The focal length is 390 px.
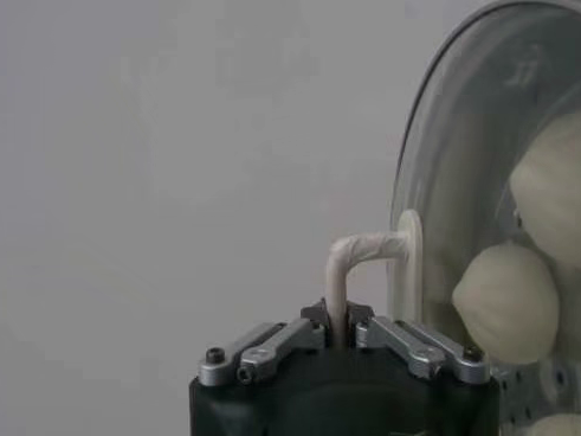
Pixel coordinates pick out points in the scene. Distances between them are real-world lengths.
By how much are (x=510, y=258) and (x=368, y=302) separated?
0.287 m

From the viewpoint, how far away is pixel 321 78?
1.527 feet

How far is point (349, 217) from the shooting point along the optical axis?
0.491m

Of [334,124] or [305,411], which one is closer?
[305,411]

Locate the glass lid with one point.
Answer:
(452, 154)

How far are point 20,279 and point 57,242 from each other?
6.4 centimetres

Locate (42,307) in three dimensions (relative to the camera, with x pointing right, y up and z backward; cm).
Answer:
(-30.3, -10.9, -49.0)

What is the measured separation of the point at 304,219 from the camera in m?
0.491

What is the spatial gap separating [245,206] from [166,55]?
0.197m

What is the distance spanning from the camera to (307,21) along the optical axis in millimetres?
455

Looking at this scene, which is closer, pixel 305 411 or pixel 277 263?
pixel 305 411

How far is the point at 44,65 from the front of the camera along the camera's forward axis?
0.452 m

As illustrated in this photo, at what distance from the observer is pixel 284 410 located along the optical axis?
0.427 ft

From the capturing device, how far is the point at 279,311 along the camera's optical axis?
0.500m

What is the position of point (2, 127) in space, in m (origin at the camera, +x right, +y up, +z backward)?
(-0.327, 0.103, -0.458)

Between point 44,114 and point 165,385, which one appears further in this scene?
point 165,385

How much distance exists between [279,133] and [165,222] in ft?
0.581

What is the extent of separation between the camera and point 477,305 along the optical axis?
240 mm
